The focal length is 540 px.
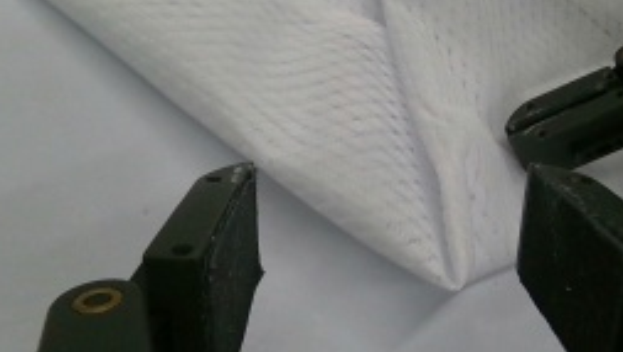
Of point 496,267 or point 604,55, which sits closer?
point 496,267

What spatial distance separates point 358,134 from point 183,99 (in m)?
0.059

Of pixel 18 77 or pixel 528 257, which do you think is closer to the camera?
pixel 528 257

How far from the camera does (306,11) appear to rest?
20.5cm

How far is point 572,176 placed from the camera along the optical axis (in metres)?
0.095

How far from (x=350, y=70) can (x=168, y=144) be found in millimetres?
71

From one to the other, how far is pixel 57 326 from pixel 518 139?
172 millimetres

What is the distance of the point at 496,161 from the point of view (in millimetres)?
198

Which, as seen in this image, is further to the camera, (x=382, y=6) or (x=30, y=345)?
(x=382, y=6)

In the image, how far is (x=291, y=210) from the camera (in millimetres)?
172

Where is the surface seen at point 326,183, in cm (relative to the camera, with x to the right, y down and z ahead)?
(0.5, 0.2, 17.2)

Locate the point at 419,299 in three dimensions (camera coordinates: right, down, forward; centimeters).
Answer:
(3.5, 4.0, 16.9)

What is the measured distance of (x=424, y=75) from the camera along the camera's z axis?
0.670 feet

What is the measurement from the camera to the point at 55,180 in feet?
0.518

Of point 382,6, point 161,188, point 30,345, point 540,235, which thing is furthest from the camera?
point 382,6

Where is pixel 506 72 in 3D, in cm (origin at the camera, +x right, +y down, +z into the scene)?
(8.1, -4.3, 22.0)

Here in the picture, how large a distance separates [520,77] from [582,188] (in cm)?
14.6

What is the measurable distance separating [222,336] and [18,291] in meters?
0.089

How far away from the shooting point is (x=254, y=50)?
0.191 metres

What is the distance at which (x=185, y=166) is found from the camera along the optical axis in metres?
0.170

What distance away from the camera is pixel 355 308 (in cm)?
16.2

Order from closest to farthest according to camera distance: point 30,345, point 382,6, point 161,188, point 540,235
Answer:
point 540,235 < point 30,345 < point 161,188 < point 382,6

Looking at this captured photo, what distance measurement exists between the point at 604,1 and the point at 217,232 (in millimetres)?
224
